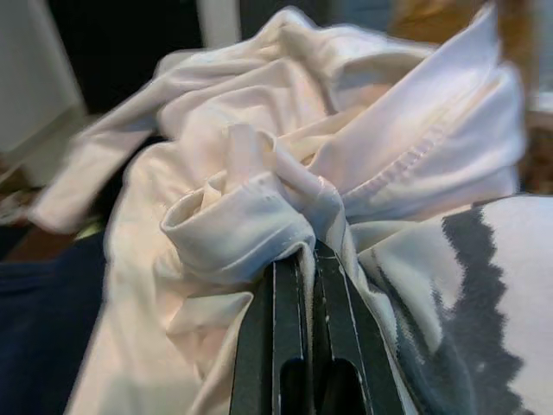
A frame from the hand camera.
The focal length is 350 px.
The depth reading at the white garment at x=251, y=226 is 8.7 cm.
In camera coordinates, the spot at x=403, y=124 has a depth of 10.6 cm.
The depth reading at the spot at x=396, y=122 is 10.6 cm.
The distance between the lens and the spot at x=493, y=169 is 10.5 cm.
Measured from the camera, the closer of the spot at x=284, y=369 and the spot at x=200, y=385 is the spot at x=284, y=369.
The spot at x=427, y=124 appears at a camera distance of 10.4 cm.
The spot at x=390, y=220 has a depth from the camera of 10.9 cm.
